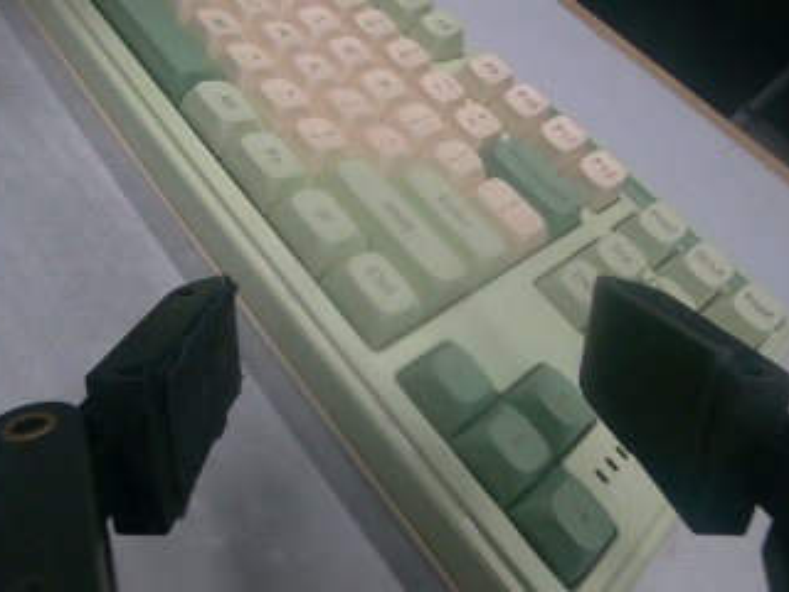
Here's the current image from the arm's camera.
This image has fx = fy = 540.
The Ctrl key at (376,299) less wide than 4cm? yes
